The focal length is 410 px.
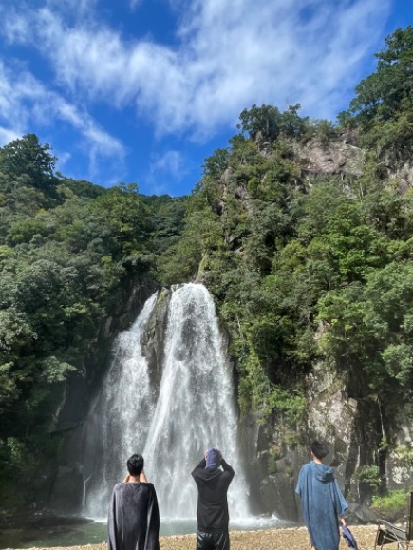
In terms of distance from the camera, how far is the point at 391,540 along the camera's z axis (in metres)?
6.31

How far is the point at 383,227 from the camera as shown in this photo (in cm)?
2122

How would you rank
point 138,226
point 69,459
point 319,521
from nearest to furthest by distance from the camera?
1. point 319,521
2. point 69,459
3. point 138,226

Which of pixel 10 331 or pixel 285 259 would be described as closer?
pixel 10 331

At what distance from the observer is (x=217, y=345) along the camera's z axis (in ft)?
73.2

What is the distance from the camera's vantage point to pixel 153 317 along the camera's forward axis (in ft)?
82.7

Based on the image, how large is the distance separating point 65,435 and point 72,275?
27.4ft

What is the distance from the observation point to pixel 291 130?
39344 millimetres

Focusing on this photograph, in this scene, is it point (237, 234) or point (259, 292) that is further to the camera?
point (237, 234)

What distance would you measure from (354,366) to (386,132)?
21527 mm

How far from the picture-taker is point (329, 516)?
443 centimetres

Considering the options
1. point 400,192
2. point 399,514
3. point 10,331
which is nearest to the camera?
point 399,514

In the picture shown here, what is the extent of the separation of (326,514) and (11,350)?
1642 centimetres

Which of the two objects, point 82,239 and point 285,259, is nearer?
point 285,259

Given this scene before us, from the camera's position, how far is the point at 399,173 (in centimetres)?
2891

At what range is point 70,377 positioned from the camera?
22.3 meters

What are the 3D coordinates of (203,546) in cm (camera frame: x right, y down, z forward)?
(-3, 270, 415)

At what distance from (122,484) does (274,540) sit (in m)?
5.60

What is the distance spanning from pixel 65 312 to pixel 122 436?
7.01 meters

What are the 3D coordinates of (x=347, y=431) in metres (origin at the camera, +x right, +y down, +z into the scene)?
(5.21, 5.77, 15.30)

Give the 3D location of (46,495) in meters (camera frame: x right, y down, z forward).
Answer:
(-7.34, 10.06, 19.03)

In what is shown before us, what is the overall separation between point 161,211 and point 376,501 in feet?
140

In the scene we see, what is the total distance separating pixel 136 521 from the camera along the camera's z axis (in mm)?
4088
